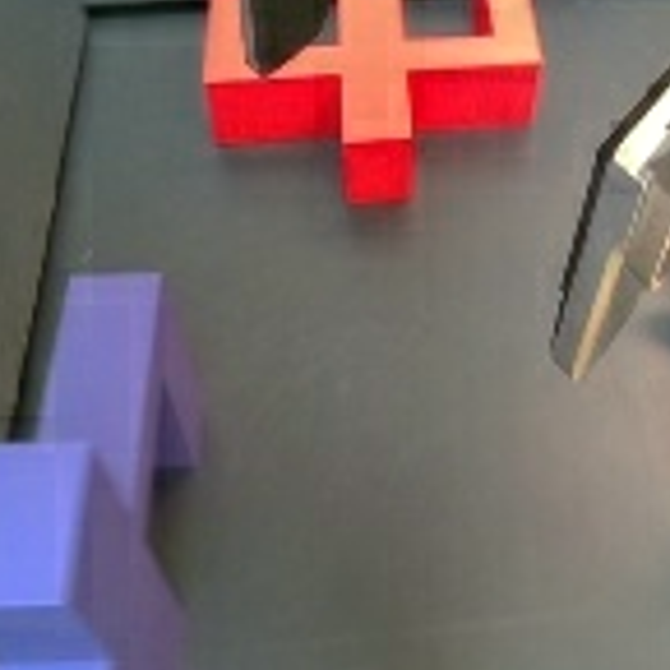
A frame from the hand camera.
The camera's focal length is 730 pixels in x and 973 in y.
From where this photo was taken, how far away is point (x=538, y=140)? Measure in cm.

34.5 centimeters.

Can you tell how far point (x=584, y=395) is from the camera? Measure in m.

0.286 meters.

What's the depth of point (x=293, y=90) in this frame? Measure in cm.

33.6 centimeters.

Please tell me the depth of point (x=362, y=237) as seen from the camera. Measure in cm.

32.6 centimeters.

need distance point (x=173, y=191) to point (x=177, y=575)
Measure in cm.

14.1 centimeters.

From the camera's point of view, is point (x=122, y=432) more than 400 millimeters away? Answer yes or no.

No.

